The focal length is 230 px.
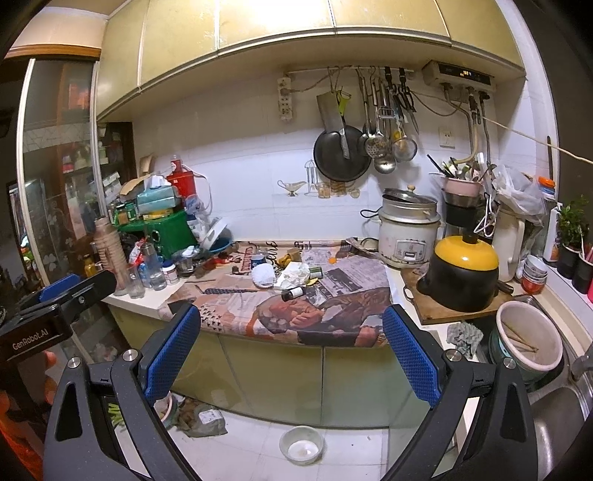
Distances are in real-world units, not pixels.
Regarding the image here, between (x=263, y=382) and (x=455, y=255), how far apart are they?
2.540ft

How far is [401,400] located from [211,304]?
31.82 inches

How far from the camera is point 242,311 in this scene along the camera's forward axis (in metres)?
0.672

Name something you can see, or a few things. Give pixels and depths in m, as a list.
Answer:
- newspaper [334,315]: 0.616 m
- crumpled paper [295,274]: 0.748 m

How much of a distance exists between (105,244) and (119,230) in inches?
9.51

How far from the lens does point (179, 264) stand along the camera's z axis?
86.7 centimetres

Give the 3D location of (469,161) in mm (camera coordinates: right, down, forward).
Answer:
(760, -352, 699)

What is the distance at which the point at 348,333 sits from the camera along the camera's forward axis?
54.4 cm

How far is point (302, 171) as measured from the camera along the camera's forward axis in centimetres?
97.8

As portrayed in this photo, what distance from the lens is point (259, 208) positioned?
1087 mm

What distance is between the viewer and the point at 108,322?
37.13 inches

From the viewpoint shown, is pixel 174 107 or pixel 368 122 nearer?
pixel 368 122

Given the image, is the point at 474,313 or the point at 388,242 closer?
the point at 474,313

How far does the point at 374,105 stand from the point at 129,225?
1196mm

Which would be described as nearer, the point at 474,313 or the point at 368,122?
the point at 474,313

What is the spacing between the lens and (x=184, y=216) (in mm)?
987

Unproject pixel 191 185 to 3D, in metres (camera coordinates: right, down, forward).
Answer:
(-0.511, -0.303, 1.074)

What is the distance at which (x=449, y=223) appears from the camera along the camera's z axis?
783mm
